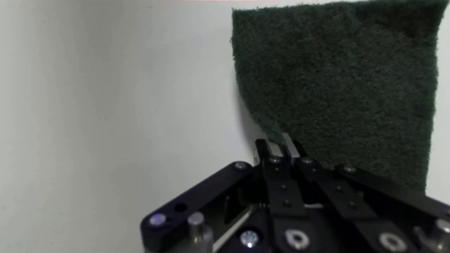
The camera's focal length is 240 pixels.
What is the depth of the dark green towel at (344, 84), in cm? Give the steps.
Physical size ≈ 12.6 cm
Edges: (236, 71), (434, 95)
Apparent size = √((434 - 236)² + (95 - 71)²) = 199 px
Depth = focal length × physical size / apparent size = 240 × 12.6 / 199 = 15.2 cm
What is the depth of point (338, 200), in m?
0.090
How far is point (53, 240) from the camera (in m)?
0.239
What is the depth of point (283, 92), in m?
0.169
